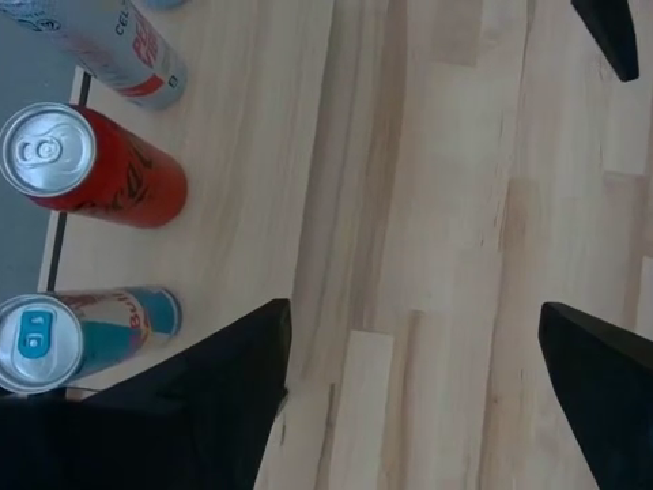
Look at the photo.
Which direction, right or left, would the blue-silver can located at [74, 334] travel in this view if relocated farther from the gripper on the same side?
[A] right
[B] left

[B] left

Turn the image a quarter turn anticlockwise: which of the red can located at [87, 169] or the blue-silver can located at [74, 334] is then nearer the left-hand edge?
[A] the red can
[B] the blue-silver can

[A] the red can

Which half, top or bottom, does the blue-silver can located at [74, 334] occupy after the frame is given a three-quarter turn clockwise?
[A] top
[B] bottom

[B] bottom

